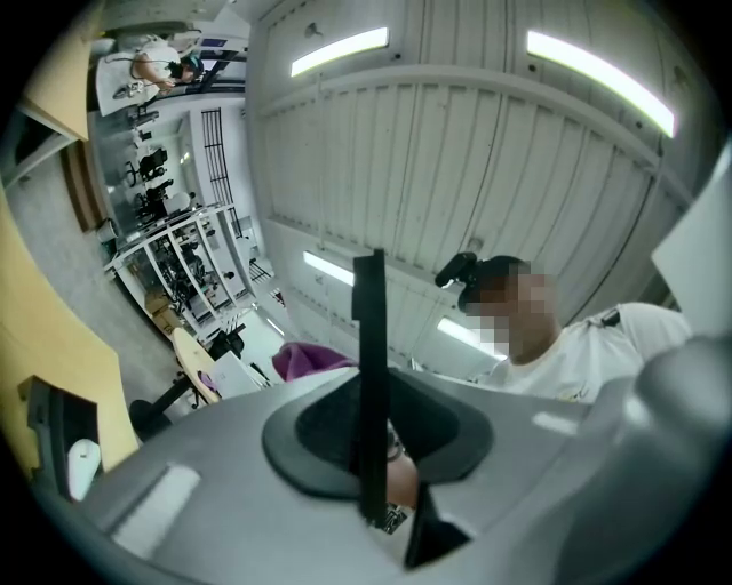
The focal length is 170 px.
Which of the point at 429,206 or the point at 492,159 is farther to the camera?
the point at 429,206

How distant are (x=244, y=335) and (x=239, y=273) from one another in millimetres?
3389

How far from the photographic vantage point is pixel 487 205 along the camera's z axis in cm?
125.7

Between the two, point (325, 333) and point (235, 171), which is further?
point (235, 171)

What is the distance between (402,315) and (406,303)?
0.891 ft

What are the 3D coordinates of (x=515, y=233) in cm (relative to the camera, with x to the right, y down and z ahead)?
(133.2, -45.1, 123.3)

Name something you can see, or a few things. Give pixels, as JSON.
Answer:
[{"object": "telephone", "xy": [370, 376]}]

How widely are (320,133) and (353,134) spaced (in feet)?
1.711

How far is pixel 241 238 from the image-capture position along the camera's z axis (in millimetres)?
7276

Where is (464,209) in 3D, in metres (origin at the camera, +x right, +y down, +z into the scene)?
(0.899, -0.681, 1.385)

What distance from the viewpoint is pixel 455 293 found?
5.643 feet

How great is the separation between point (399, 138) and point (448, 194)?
28.14 inches

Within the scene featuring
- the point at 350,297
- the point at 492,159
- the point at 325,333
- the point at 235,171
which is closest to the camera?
the point at 492,159

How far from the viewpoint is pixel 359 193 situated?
6.246ft

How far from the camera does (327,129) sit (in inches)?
64.13

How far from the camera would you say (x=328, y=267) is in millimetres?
2319

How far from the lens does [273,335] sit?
213.68 inches

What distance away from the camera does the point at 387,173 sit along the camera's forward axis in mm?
1595
